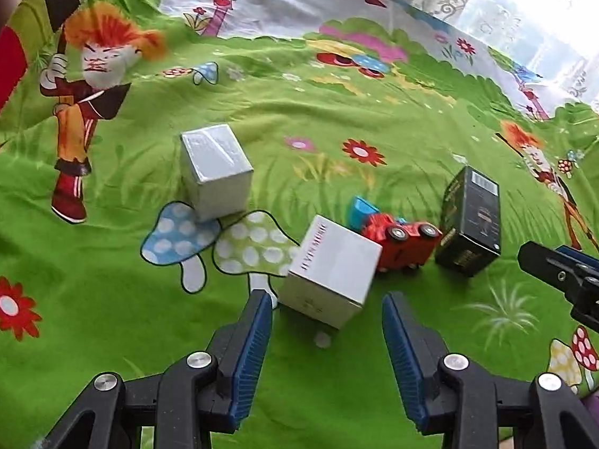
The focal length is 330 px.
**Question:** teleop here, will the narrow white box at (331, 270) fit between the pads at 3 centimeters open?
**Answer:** no

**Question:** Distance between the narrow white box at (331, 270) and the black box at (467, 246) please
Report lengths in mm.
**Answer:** about 115 millimeters

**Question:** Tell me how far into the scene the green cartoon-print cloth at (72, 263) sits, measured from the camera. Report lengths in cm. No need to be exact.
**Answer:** about 15 centimeters

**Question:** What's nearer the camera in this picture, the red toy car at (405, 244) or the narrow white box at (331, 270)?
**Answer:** the narrow white box

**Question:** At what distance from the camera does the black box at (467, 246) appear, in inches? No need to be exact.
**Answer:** about 9 inches

